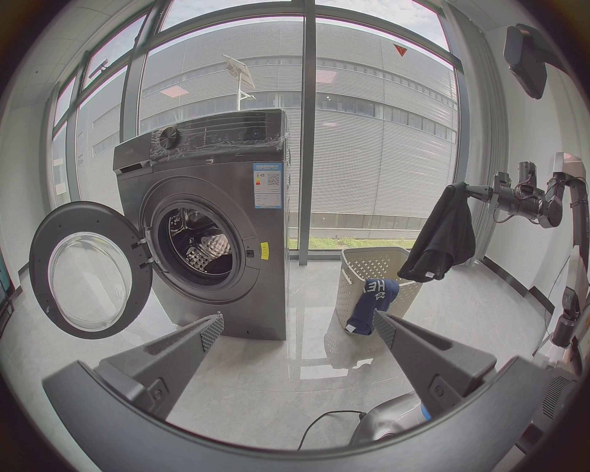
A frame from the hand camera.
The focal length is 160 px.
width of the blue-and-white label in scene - 6.7 centimeters.
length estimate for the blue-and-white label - 10.7 centimeters.
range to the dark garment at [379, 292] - 49.1 centimeters.
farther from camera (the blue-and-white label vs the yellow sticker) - The yellow sticker.
